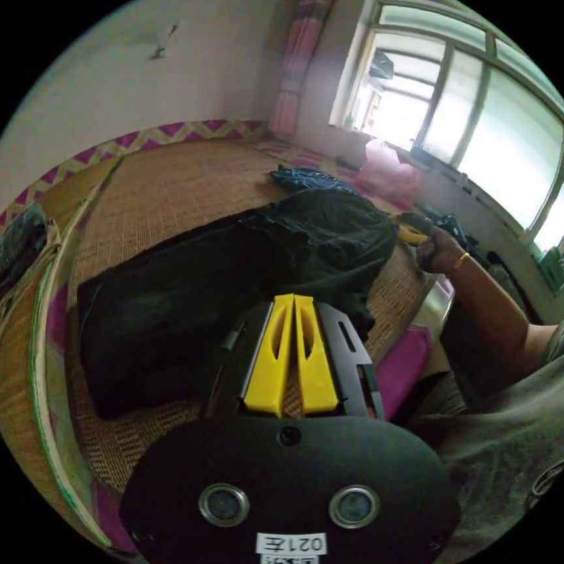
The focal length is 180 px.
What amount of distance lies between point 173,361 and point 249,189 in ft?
1.878

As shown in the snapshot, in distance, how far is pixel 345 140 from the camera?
1.241 metres

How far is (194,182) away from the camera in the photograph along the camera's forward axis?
23.47 inches

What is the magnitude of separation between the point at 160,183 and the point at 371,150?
3.273 feet

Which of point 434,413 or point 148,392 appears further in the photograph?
point 434,413

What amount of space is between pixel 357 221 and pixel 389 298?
0.256 metres

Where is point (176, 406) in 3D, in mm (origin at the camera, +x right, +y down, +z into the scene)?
(-126, 141, 166)

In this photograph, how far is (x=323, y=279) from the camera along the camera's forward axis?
30.6 centimetres

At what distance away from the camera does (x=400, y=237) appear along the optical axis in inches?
18.82

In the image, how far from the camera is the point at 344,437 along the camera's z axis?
41mm

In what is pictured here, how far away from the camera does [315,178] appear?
0.664 m

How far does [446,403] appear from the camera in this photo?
0.980 ft

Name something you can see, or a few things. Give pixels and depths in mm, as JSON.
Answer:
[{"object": "woven mat", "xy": [168, 190], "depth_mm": 530}]

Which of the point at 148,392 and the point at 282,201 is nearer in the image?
the point at 148,392

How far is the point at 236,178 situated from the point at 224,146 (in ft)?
2.734

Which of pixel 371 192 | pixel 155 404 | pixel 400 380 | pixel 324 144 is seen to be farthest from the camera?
pixel 324 144

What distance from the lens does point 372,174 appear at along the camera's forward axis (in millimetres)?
843

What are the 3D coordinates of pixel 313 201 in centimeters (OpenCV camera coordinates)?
(8.6, -22.9, 49.3)
